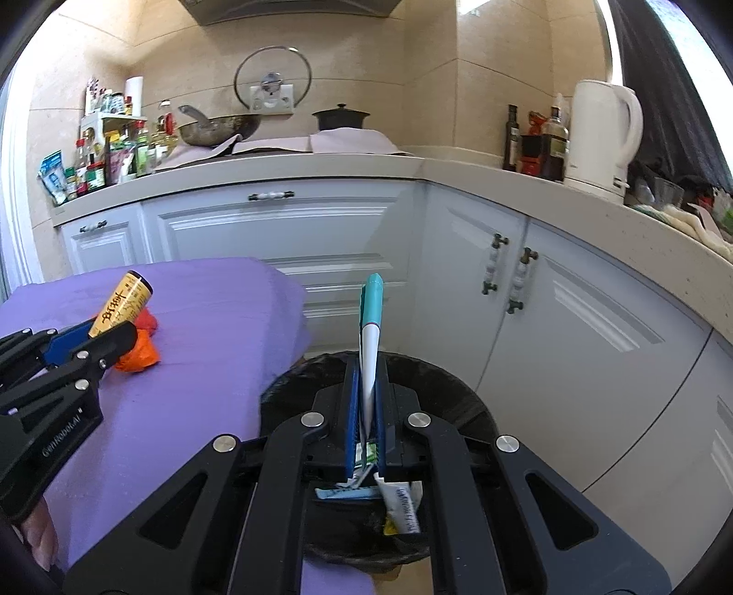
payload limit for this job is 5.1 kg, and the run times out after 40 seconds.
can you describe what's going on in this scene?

it's a kitchen with pale cabinets and a curved counter holding bottles, cookware and a white kettle. a black gripper is in front, with a slim white and teal item between its jaws, over a black-lined bin with some wrappers in it. a table with a purple cover is on the left.

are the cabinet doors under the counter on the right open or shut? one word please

shut

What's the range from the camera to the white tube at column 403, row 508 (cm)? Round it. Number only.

25

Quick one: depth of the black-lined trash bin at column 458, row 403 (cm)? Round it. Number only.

31

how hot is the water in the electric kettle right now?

i can't tell the water's temperature from a photo.

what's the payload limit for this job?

5.1 kg

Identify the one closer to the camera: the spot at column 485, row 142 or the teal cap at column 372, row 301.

teal cap at column 372, row 301

